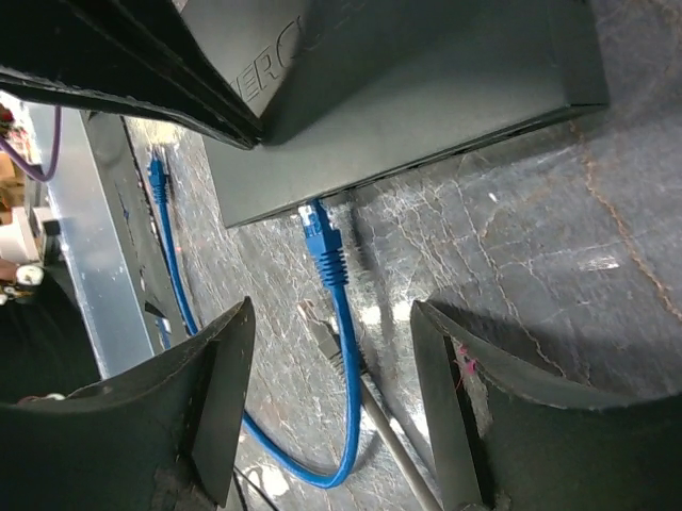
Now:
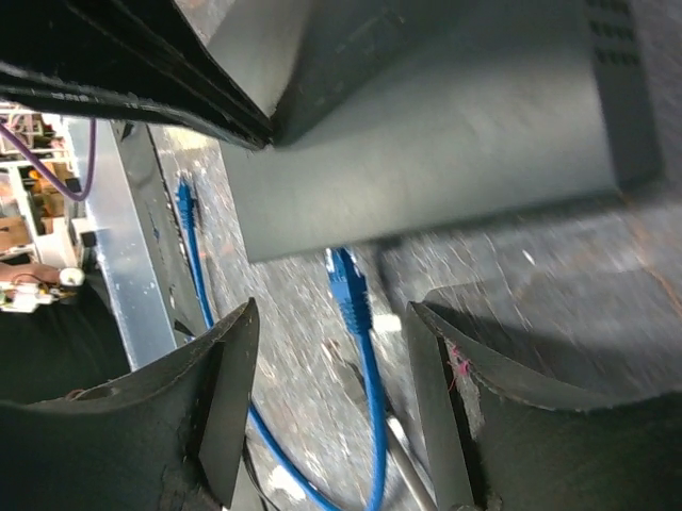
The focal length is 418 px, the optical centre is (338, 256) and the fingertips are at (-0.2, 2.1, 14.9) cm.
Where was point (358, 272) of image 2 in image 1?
[333, 227]
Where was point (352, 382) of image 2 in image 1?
[326, 341]
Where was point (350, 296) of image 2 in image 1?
[325, 248]
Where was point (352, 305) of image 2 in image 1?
[326, 256]
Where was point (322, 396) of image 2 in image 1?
[296, 361]
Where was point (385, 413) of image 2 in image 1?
[359, 370]
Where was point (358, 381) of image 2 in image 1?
[333, 339]
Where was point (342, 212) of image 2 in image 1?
[318, 160]
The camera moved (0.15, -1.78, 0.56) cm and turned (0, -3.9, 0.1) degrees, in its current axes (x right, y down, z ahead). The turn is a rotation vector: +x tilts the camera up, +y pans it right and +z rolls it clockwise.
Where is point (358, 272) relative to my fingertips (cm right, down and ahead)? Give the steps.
Match in image 1: (333, 227)
Lens distortion: small
With the camera's turn undone = (333, 227) rotated by (0, 3.9, -0.1) degrees = (361, 227)
Disparity in y = 227 - 272 = -45 px
Pixels from centre = 227 - 256 = -29 px
Depth = (focal length * move down - pixels from centre * move ahead) / disparity = (418 * (-1.78) - (-29) * 0.56) / (-45) = (-744.04 - (-16.24)) / (-45) = -727.8 / (-45) = 16.2 cm
Right of the camera = (x - centre x) * depth / focal length = (358 - 338) * 16.2 / 418 = 0.8 cm
Down from the camera = (y - centre y) * depth / focal length = (272 - 256) * 16.2 / 418 = 0.6 cm
From the fingertips = (right, down, depth) - fingertips = (0.8, 0.6, 16.2) - (-0.2, 2.1, 14.9) = (1.0, -1.5, 1.3) cm
Is that point where the fingertips would close? no
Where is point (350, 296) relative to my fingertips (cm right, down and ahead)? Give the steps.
Match in image 1: (325, 248)
Lens distortion: small
With the camera's turn undone = (325, 248) rotated by (0, 3.9, -0.1) degrees = (353, 248)
Disparity in y = 248 - 296 = -48 px
Pixels from centre = 248 - 256 = -8 px
Depth = (focal length * move down - pixels from centre * move ahead) / disparity = (418 * (-1.78) - (-8) * 0.56) / (-48) = (-744.04 - (-4.48)) / (-48) = -739.56 / (-48) = 15.4 cm
Right of the camera = (x - centre x) * depth / focal length = (350 - 338) * 15.4 / 418 = 0.4 cm
Down from the camera = (y - centre y) * depth / focal length = (296 - 256) * 15.4 / 418 = 1.5 cm
From the fingertips = (right, down, depth) - fingertips = (0.4, 1.5, 15.4) - (-0.2, 2.1, 14.9) = (0.6, -0.6, 0.5) cm
Is that point where the fingertips would close? maybe
